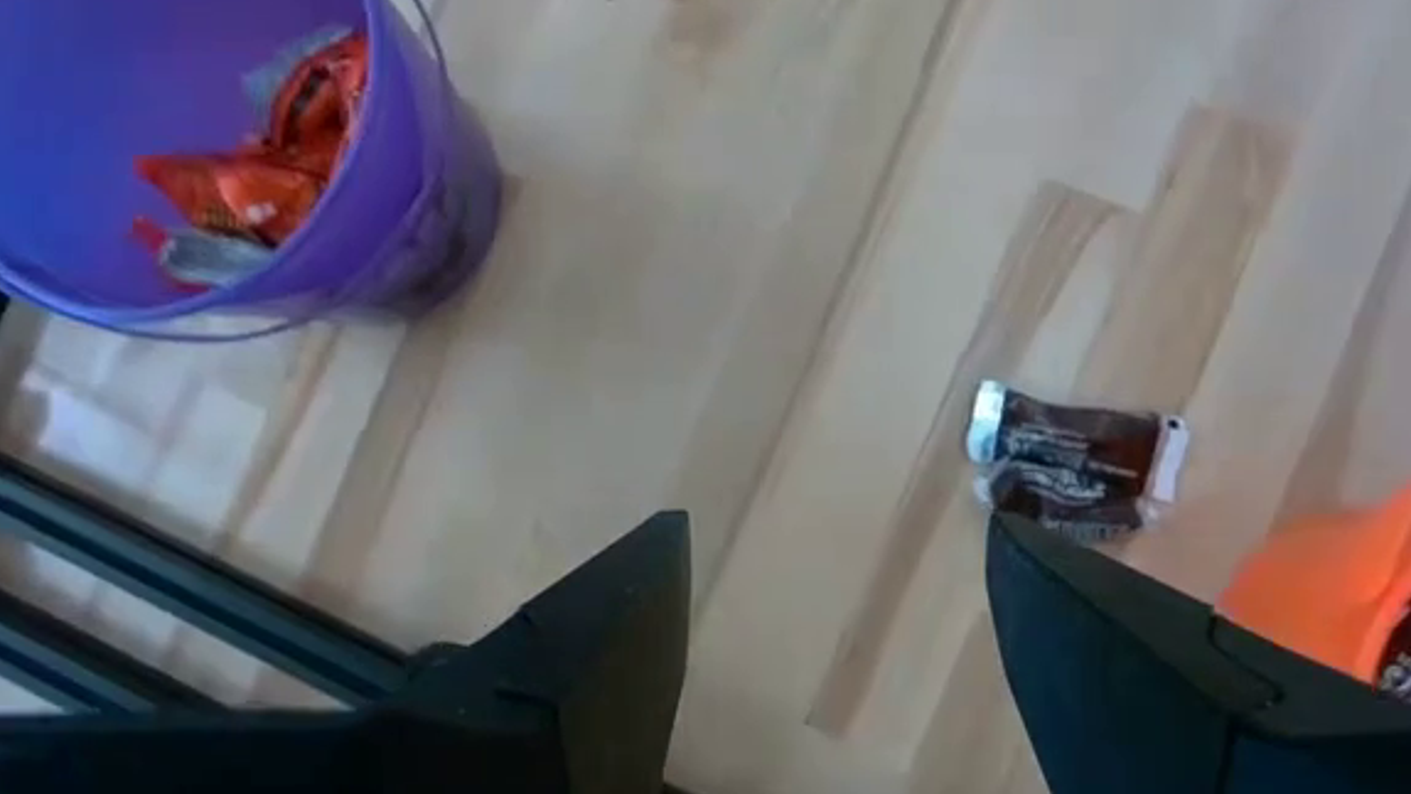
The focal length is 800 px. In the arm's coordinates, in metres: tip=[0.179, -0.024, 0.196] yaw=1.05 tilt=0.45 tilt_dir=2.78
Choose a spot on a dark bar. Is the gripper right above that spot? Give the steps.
Dark bar: pixel (33, 507)
Spot straight below the gripper: (838, 504)
Gap right in the image ≈ -0.341 m
Gap up in the image ≈ -0.002 m
Image right, in the arm's axes = (cos(yaw), sin(yaw)) = (cos(1.05), sin(1.05)) = (0.498, 0.867)
Image up, in the arm's axes = (-sin(yaw), cos(yaw)) = (-0.867, 0.498)
Move = gap right × image right + gap up × image up = -0.341 × (0.498, 0.867) + (-0.002) × (-0.867, 0.498) = (-0.168, -0.297) m
New position = tip + move = (0.179, -0.024) + (-0.168, -0.297) = (0.011, -0.321) m
Distance to move = √((-0.168)² + (-0.297)²) = 0.341 m
Lined up (within 0.02 m)? 0.341 ≥ 0.02, so no
